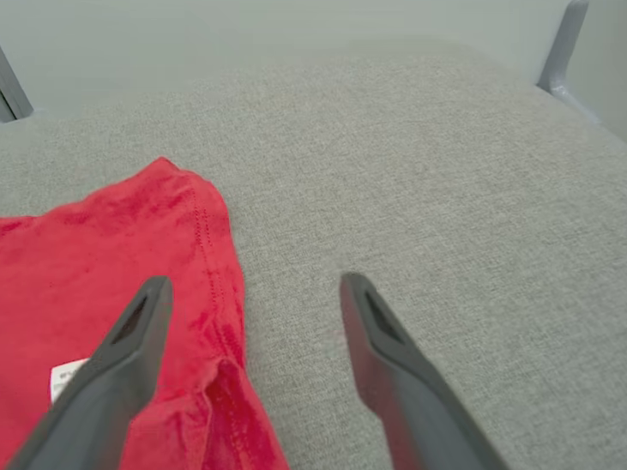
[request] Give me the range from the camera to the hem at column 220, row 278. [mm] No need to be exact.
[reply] 203 mm
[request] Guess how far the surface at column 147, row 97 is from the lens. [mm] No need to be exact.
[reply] 357 mm
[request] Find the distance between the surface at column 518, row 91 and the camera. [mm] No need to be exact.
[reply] 367 mm
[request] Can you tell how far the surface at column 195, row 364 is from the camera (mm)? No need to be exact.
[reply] 174 mm
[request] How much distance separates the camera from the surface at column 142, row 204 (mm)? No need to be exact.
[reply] 231 mm
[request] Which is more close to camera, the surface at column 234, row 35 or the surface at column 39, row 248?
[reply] The surface at column 39, row 248
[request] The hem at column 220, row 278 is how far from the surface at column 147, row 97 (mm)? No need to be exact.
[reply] 232 mm
